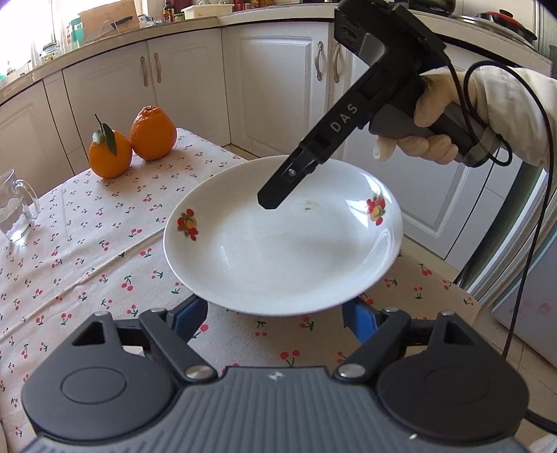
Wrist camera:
Question: The spot at pixel (382, 102) vs the white plate at pixel (278, 251), which is nearer the lens? Answer in a sentence.
Answer: The spot at pixel (382, 102) is the nearer one.

Question: Quick one: depth of the spot at pixel (350, 256)? Report lengths in meters. A rough figure will do. Tell me briefly.
Answer: Around 0.17m.

Question: Farther one, the spot at pixel (338, 339) or the spot at pixel (323, 151)? Tell me briefly.
Answer: Looks like the spot at pixel (338, 339).

Question: What's the z-distance of the spot at pixel (431, 114) from the camera? Report lengths in meters. A rough figure will do. Answer in a sentence.
Answer: The spot at pixel (431, 114) sits about 0.15m away.

Question: How far from the camera would you say the spot at pixel (216, 203) is? Report lengths in meters. A rough figure will do. Answer in a sentence.
Answer: The camera is 0.21m from the spot at pixel (216, 203).

Question: camera to the spot at pixel (466, 87) distance pls
Report lengths in meters. A rough figure will do. Answer in a sentence.
Answer: The depth is 0.14m.

Question: If I drew a straight line from the white plate at pixel (278, 251) to the spot at pixel (216, 203), how long would it be? Report lengths in meters. A rough figure will do. Answer in a sentence.
Answer: The distance is about 0.07m.

